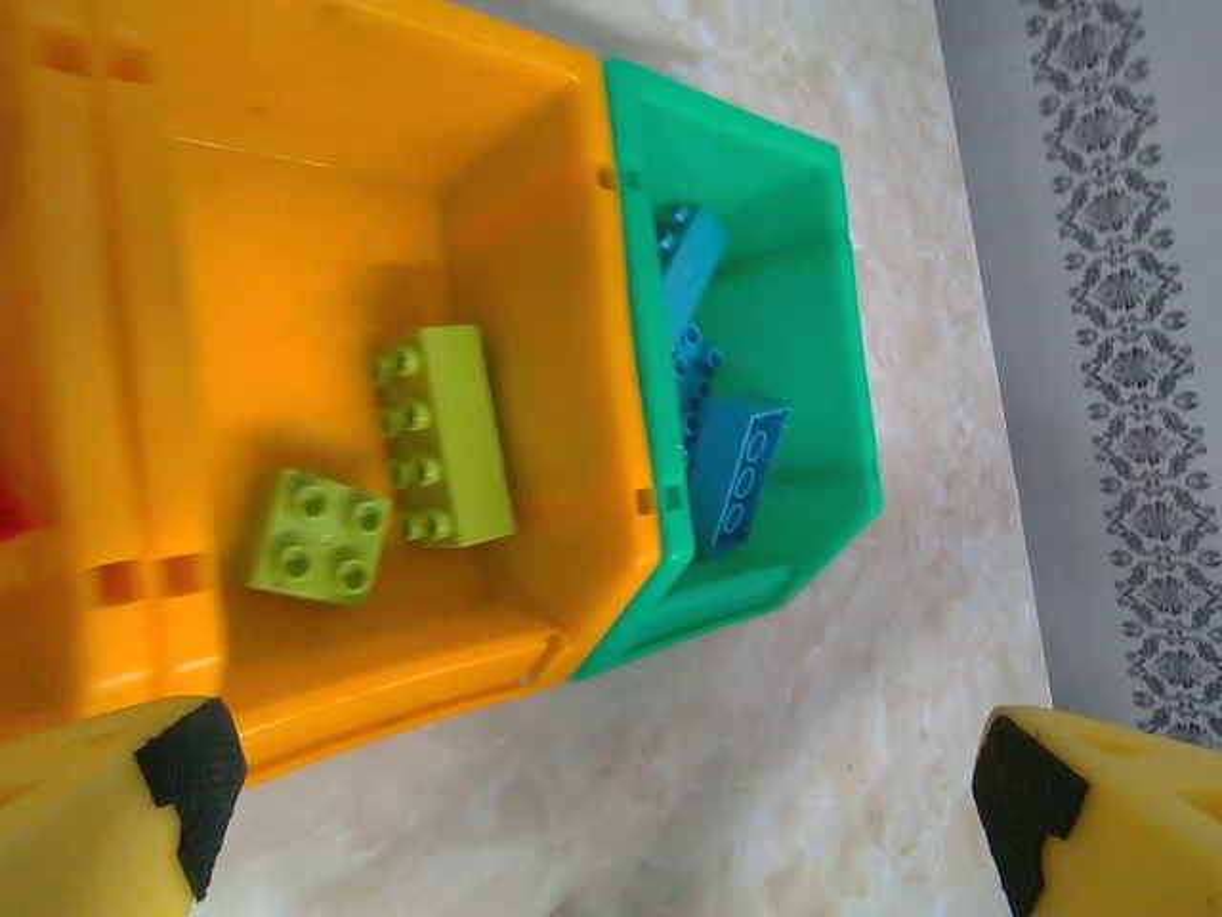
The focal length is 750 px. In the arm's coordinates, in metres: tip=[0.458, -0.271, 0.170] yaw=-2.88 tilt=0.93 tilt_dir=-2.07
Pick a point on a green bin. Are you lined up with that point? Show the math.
Green bin: pixel (795, 266)
Spot straight below the gripper: (265, 663)
Gap right in the image ≈ 0.174 m
Gap up in the image ≈ 0.143 m
Image right, in the arm's axes = (cos(yaw), sin(yaw)) = (cos(-2.88), sin(-2.88)) = (-0.966, -0.259)
Image up, in the arm's axes = (-sin(yaw), cos(yaw)) = (0.259, -0.966)
Move = gap right · image right + gap up · image up = 0.174 · (-0.966, -0.259) + 0.143 · (0.259, -0.966) = (-0.131, -0.183) m
Goal = tip + move = (0.458, -0.271) + (-0.131, -0.183) = (0.327, -0.454) m
Distance to move = √((-0.131)² + (-0.183)²) = 0.225 m
Lined up (within 0.02 m)? 0.225 ≥ 0.02, so no
